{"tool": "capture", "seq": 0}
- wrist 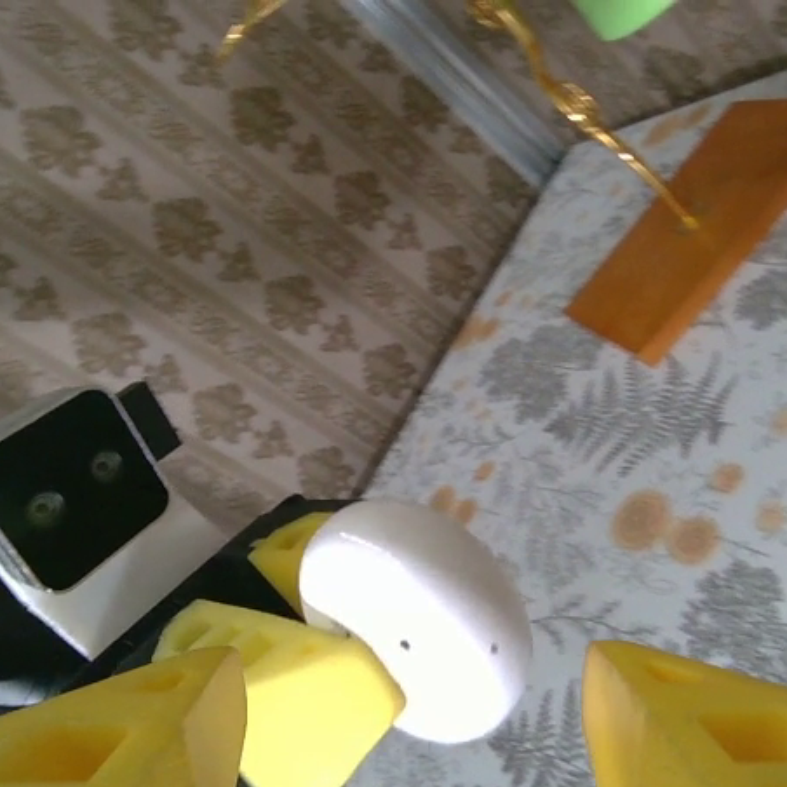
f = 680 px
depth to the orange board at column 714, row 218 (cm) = 48.0
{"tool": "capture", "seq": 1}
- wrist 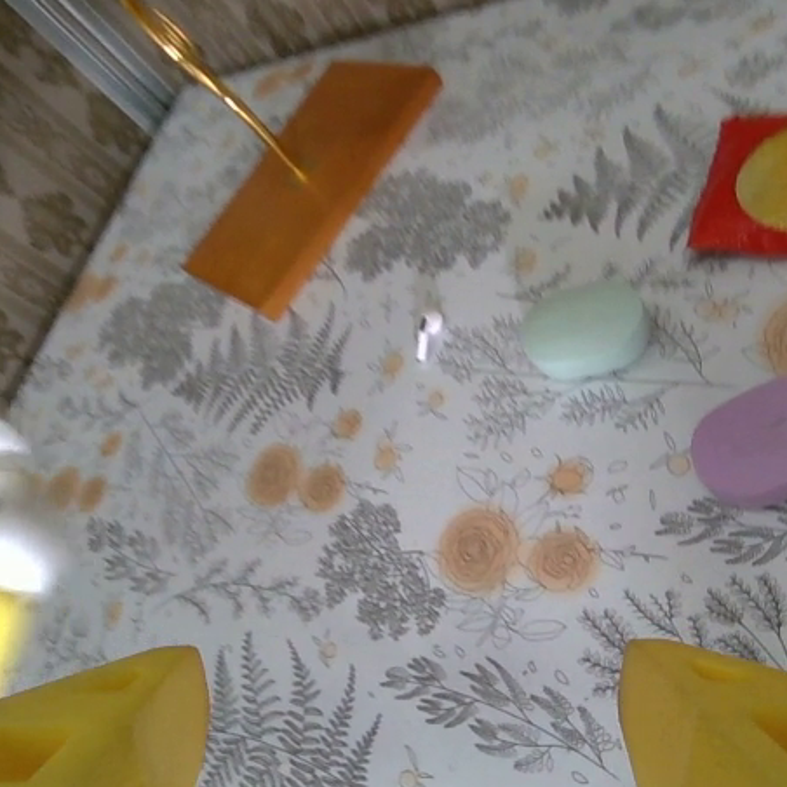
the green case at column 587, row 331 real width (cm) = 5.9
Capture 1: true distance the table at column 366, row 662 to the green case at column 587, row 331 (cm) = 18.8
